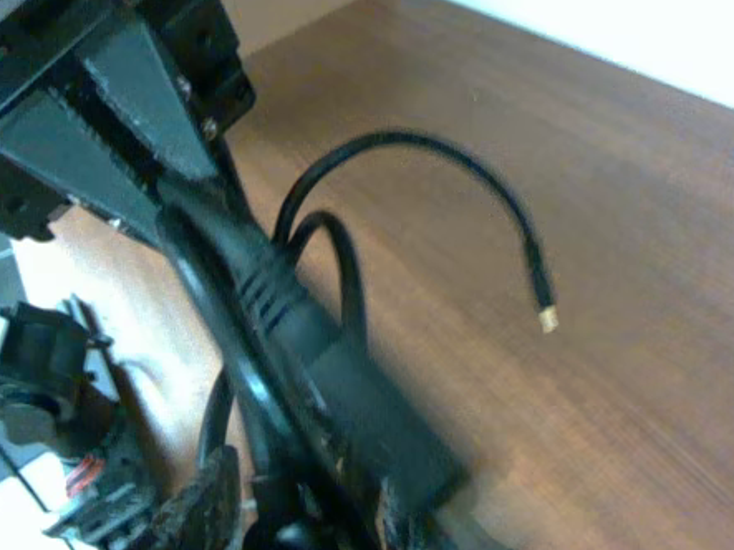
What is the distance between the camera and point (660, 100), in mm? Around 689 millimetres.
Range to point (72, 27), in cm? Estimated at 13.8 centimetres.
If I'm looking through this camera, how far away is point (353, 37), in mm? I'd say 922 millimetres.
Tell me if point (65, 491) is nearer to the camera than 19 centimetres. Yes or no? No
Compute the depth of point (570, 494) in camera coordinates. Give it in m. Looks like 0.416 metres.
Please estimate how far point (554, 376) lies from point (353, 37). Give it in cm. Roughly 69.0 centimetres in a straight line.
